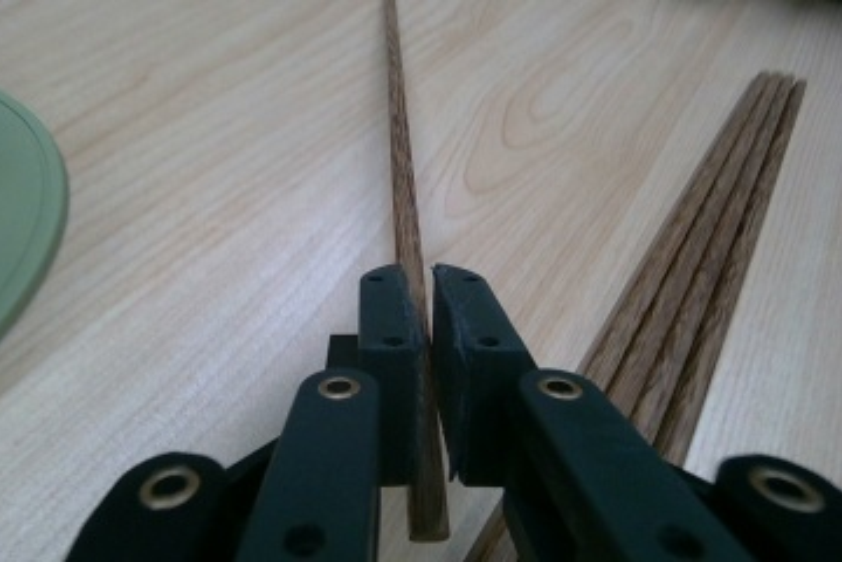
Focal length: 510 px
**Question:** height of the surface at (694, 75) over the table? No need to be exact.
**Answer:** It's 0 inches up.

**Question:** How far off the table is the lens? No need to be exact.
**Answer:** It's 5 inches up.

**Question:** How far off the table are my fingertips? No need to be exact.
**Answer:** I'd estimate 1 inch.

